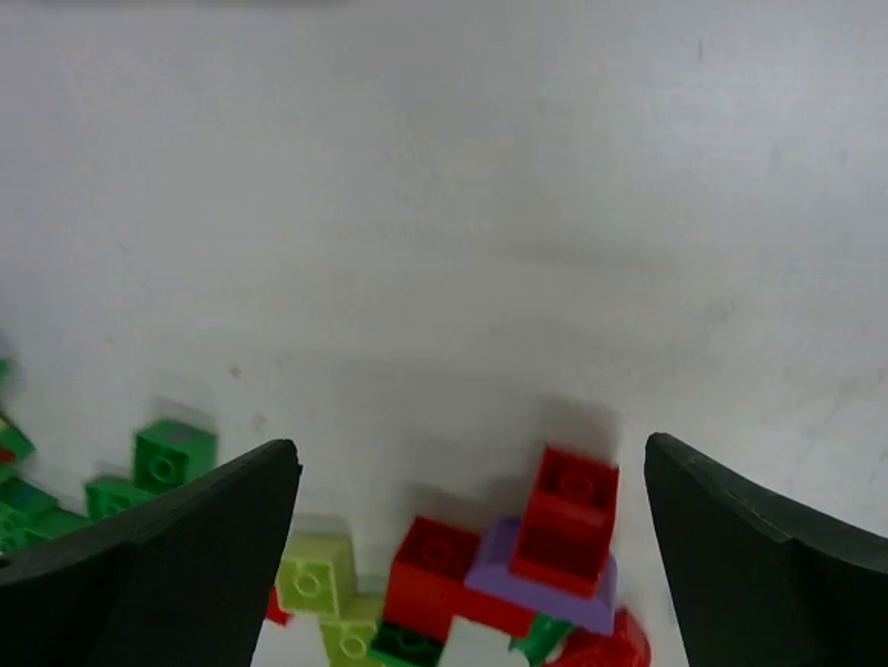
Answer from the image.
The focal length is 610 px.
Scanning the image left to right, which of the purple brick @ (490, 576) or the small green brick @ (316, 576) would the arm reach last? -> the purple brick
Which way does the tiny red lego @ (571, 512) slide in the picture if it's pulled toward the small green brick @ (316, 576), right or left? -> left
